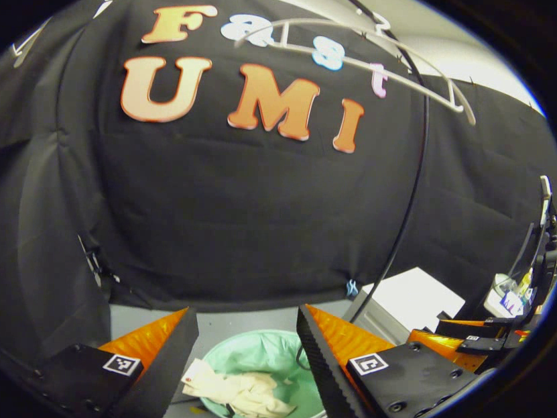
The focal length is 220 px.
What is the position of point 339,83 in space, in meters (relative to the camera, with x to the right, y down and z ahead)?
(0.278, -0.591, 0.731)

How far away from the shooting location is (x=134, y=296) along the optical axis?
79.8 cm

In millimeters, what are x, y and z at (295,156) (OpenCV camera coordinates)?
(67, -224, 792)

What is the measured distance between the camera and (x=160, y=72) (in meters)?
0.517

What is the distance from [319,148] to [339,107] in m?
0.226

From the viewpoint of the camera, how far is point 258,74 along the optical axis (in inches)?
25.06

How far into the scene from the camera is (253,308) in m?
1.006

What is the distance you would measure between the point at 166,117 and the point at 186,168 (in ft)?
0.711

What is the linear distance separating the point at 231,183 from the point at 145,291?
2.409 ft

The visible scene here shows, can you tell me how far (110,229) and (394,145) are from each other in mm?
1345

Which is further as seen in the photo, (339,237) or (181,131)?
(339,237)

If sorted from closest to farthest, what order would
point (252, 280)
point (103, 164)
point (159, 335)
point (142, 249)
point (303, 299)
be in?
point (159, 335) < point (103, 164) < point (142, 249) < point (252, 280) < point (303, 299)

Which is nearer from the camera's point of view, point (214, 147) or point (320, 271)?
point (214, 147)

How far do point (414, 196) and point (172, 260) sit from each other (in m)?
0.922

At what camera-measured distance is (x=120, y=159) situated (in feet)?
1.942

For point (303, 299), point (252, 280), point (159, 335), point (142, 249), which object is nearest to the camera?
point (159, 335)

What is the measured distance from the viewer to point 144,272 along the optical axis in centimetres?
78.4

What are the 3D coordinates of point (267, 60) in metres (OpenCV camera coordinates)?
(-0.014, -0.638, 0.630)

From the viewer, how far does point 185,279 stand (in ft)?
2.797

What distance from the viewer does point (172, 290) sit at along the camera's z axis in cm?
86.0

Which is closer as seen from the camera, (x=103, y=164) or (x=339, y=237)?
(x=103, y=164)

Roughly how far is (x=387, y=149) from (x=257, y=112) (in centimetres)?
62.7

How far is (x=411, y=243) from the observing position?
866mm
